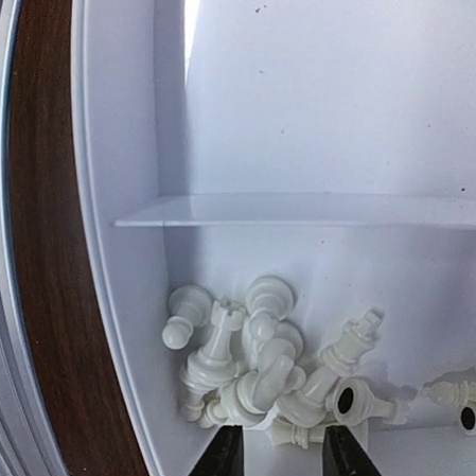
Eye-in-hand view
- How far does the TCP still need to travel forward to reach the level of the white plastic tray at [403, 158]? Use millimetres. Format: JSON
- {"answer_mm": 42}
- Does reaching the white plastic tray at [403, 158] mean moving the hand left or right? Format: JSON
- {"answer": "right"}
